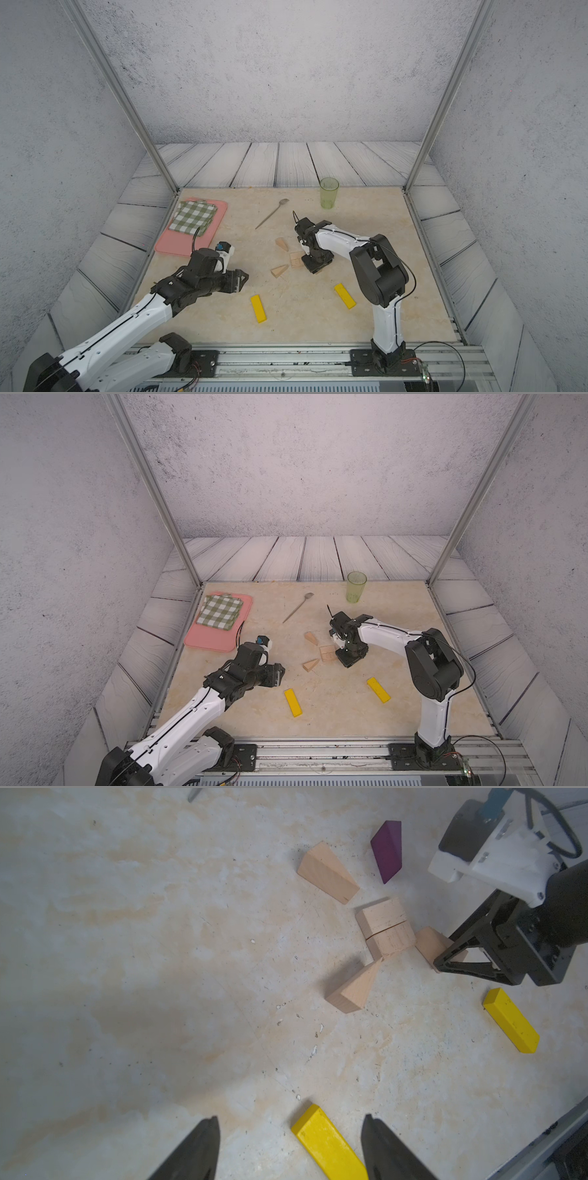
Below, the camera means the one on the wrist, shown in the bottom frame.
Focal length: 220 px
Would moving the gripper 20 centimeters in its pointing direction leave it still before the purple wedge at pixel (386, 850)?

yes

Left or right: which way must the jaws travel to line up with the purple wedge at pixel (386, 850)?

right

